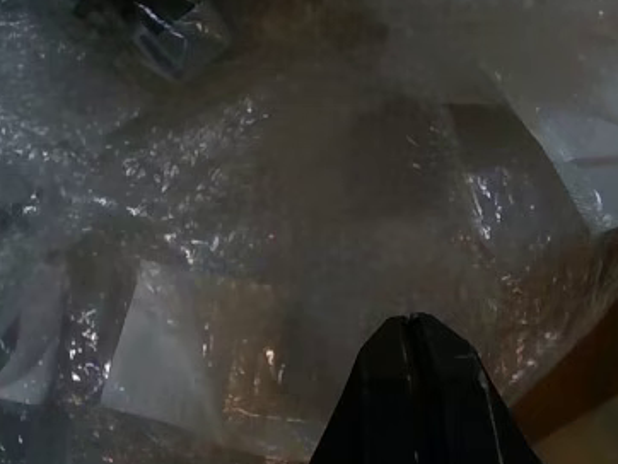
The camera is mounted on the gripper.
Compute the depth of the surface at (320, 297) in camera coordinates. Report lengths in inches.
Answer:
14.7 in.
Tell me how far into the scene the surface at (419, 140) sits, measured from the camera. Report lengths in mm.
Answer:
396 mm.
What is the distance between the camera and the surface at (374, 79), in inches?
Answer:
15.9 in.
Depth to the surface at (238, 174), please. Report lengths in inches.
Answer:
15.1 in.
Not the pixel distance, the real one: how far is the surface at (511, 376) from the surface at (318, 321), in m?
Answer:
0.133 m.
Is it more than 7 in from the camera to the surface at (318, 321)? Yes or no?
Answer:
Yes.
